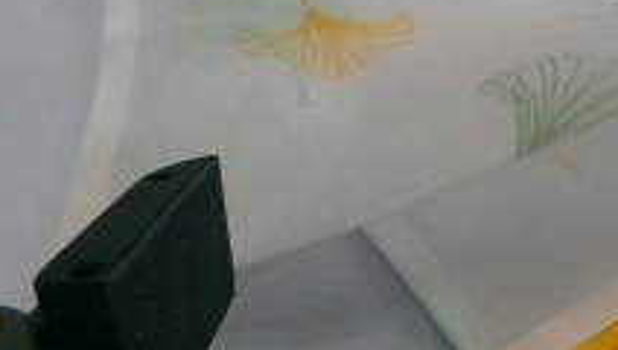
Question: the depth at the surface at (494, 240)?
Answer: 6.4 inches

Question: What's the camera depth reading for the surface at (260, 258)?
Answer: 6.5 inches

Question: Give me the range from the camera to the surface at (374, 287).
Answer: 6.2 inches

